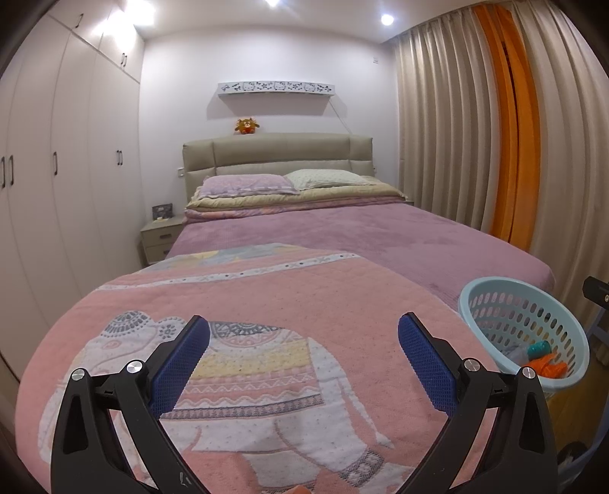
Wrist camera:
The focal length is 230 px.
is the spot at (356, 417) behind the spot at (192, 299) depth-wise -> No.
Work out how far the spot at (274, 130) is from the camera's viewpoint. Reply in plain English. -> The spot at (274, 130) sits about 199.8 centimetres away.
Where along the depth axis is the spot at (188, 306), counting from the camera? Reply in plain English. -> I'd say 25.9 centimetres.
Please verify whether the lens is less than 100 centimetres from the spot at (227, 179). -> No.
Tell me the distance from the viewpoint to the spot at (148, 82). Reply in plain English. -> I'd estimate 140.7 centimetres.
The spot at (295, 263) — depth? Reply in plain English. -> Looks like 34.8 centimetres.
